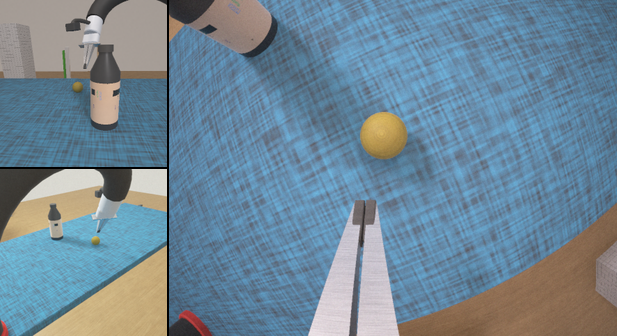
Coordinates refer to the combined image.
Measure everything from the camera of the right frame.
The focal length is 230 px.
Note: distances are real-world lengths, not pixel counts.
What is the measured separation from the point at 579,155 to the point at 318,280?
332 millimetres

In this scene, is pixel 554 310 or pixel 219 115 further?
pixel 554 310

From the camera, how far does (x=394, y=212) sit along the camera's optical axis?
0.21 m

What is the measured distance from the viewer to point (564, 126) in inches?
7.82

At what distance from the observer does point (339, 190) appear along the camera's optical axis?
0.705ft

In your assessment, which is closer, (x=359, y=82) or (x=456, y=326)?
(x=359, y=82)

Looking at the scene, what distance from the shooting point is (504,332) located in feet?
3.68

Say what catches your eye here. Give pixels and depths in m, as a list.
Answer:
- ball [383, 135]: 0.169 m
- bottle [229, 22]: 0.137 m

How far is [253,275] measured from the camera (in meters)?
0.23

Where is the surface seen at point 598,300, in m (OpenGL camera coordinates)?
(1.686, -1.083, -1.077)

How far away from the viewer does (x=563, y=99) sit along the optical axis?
196 mm

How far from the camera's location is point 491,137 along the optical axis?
0.20 m

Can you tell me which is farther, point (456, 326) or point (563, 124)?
point (456, 326)

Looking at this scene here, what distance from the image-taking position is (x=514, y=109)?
201 millimetres

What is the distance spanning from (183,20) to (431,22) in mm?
237

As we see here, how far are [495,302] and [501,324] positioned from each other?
224mm

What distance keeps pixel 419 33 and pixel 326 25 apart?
9.9 cm

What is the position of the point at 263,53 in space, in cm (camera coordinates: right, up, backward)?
(-14.8, 13.1, -20.8)
